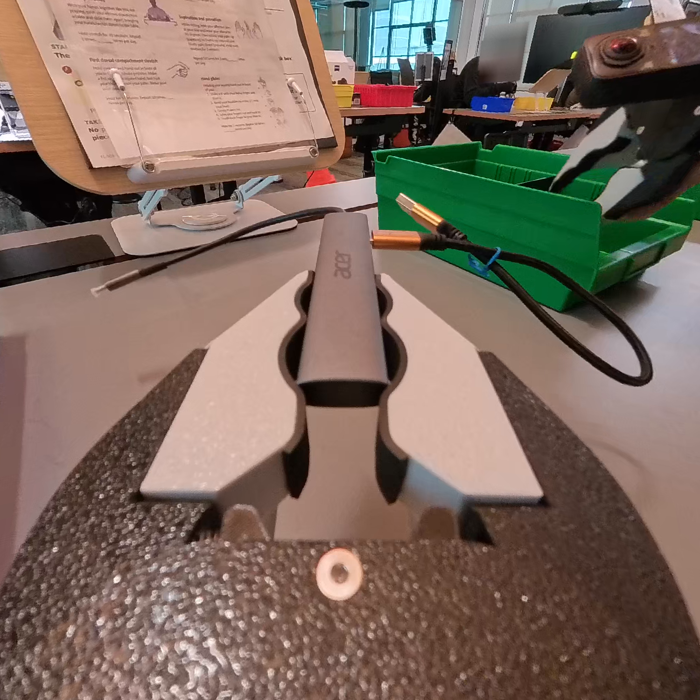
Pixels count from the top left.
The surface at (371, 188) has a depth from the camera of 70.7 centimeters.
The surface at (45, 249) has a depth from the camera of 42.9 centimeters.
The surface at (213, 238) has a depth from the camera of 46.4 centimeters.
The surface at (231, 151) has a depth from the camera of 38.2 centimeters.
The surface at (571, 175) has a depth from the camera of 36.1 centimeters.
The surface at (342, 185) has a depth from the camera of 72.0 centimeters.
